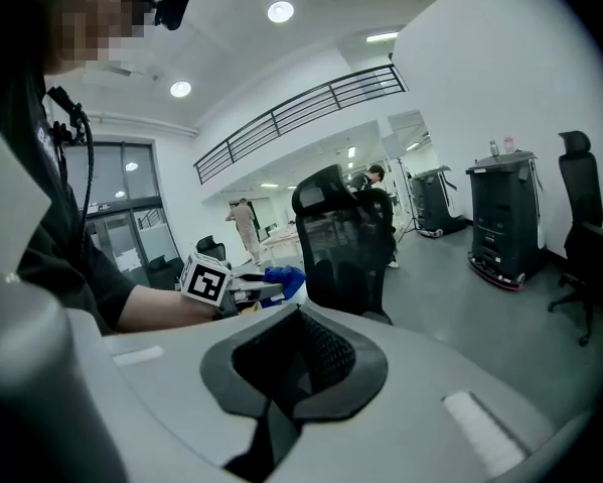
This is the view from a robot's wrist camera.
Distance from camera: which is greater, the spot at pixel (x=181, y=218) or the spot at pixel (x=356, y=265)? The spot at pixel (x=181, y=218).
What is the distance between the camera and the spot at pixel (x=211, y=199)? 465cm.
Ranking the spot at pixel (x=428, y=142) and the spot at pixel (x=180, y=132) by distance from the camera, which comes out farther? The spot at pixel (x=428, y=142).
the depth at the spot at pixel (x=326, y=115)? 260cm.
